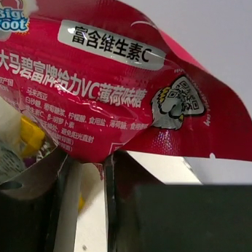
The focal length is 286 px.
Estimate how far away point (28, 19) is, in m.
0.089
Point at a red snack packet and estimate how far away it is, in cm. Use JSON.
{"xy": [92, 87], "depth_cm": 9.0}
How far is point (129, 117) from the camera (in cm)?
9.5
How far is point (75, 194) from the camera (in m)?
0.109
